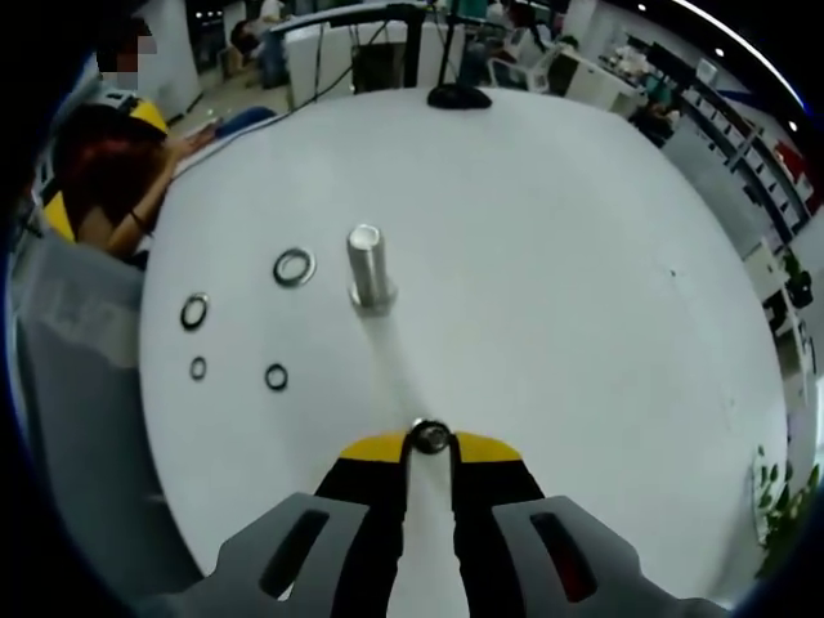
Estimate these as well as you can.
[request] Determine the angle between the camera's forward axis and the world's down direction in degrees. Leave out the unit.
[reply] 25
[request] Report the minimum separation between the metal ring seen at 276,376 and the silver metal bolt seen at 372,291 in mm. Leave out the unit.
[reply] 65
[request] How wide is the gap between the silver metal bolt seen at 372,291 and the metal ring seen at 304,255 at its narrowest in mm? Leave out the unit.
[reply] 36
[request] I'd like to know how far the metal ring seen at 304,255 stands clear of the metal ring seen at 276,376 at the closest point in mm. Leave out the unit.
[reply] 60
